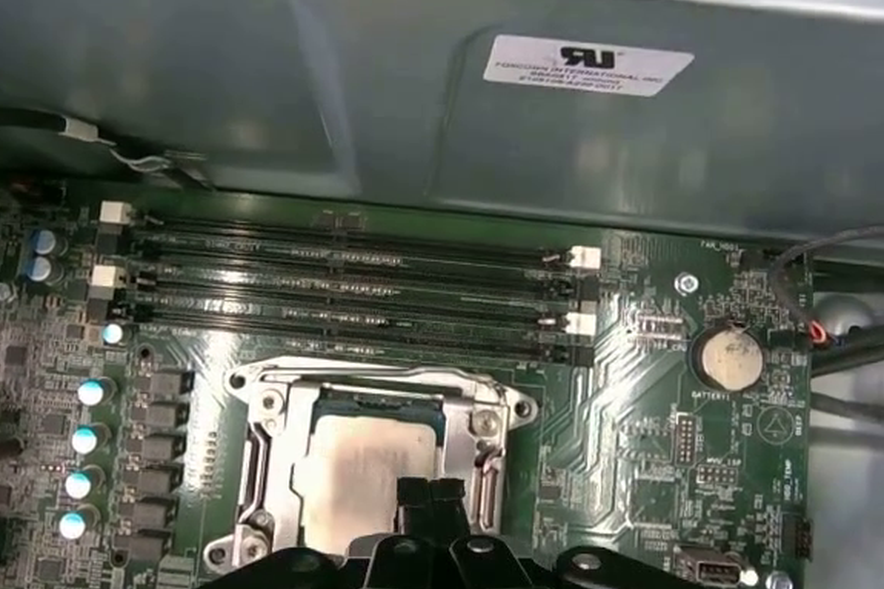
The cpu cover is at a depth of 198 millimetres.
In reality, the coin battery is 23 millimetres wide.
